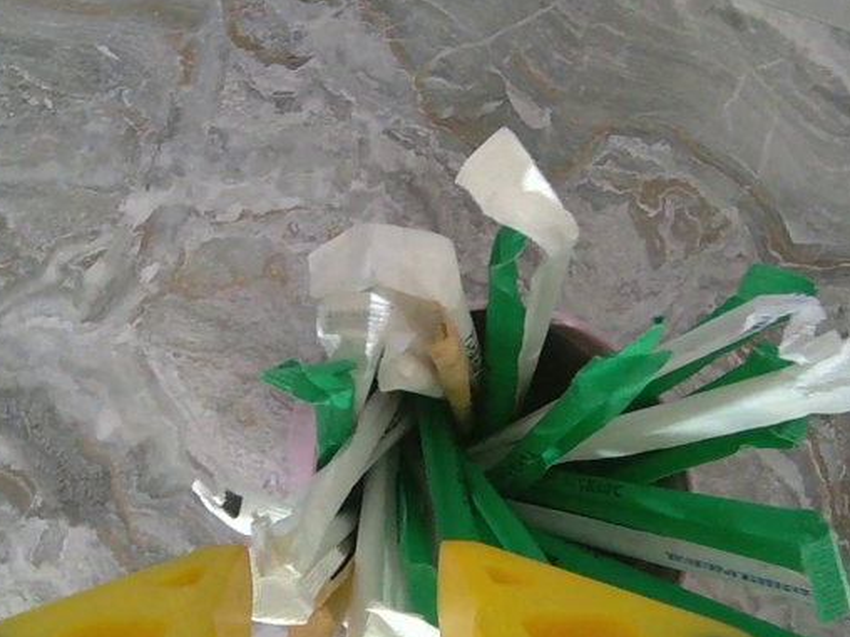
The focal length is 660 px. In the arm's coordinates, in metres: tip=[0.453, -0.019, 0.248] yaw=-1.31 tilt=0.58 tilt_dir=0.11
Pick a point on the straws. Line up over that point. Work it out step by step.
Straws: at (459, 415)
Where the gripper would land: (329, 549)
Gap right in the picture ≈ 0.040 m
Gap up in the picture ≈ 0.023 m
Picture right, in the arm's axes = (cos(yaw), sin(yaw)) = (cos(-1.31), sin(-1.31)) = (0.258, -0.966)
Picture up, in the arm's axes = (-sin(yaw), cos(yaw)) = (0.966, 0.258)
Move = gap right × picture right + gap up × picture up = 0.040 × (0.258, -0.966) + 0.023 × (0.966, 0.258) = (0.033, -0.033) m
Goal = tip + move = (0.453, -0.019) + (0.033, -0.033) = (0.486, -0.052) m
Distance to move = √(0.033² + (-0.033)²) = 0.047 m
Lined up already (within 0.02 m)? 0.047 ≥ 0.02, so no
